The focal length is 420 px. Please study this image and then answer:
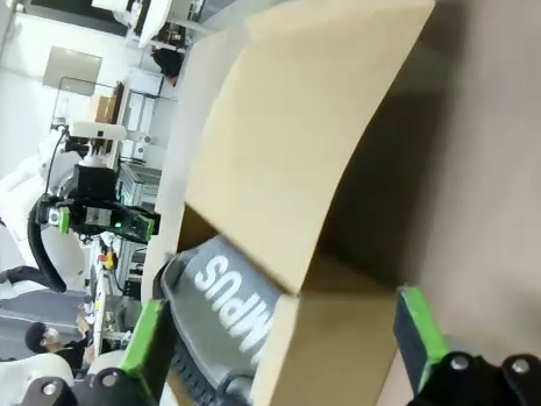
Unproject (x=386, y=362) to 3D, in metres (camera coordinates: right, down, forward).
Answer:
(0.075, 0.103, 0.251)

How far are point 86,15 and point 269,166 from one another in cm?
618.4

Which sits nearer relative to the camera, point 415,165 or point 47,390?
point 47,390

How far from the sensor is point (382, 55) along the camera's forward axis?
22.7 cm

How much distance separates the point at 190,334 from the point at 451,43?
276 millimetres

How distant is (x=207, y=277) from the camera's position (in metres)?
0.38

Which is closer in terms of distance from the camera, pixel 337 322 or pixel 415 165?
pixel 337 322

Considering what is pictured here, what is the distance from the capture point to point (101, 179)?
516mm

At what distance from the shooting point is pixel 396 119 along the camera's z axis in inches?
11.30

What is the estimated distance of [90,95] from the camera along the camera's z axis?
5.41 m

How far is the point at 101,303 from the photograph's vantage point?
7.004ft

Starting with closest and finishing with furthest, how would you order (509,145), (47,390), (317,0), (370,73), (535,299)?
(47,390) < (535,299) < (509,145) < (370,73) < (317,0)

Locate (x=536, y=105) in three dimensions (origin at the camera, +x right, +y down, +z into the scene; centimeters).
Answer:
(14.1, -5.0, 18.6)

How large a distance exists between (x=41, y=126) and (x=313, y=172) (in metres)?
6.01

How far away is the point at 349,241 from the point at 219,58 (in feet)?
1.59

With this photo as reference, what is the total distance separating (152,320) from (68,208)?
39.3 centimetres

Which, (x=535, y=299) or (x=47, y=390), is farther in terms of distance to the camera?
(x=535, y=299)

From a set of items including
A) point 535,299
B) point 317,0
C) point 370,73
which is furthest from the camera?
point 317,0

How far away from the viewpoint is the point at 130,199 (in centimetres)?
217.1

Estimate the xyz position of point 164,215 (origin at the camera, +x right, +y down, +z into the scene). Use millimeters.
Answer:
(-217, 27, 844)

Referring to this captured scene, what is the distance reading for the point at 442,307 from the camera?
8.92 inches

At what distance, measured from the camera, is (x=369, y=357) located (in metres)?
0.24

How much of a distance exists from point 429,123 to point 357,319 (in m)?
0.13
